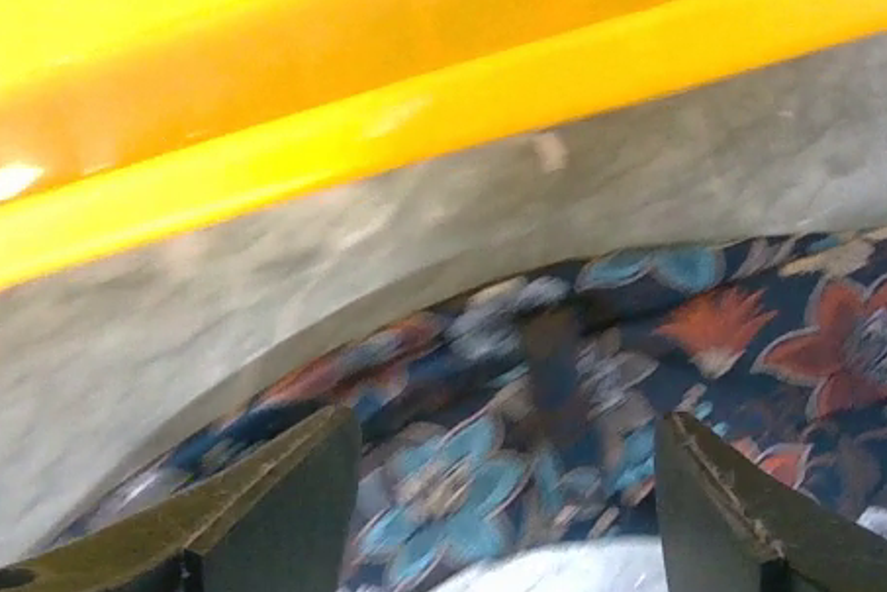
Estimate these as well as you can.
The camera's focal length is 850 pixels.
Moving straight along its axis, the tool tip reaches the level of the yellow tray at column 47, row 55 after 3.4 inches.
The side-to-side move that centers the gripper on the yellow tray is 4.1 inches left.
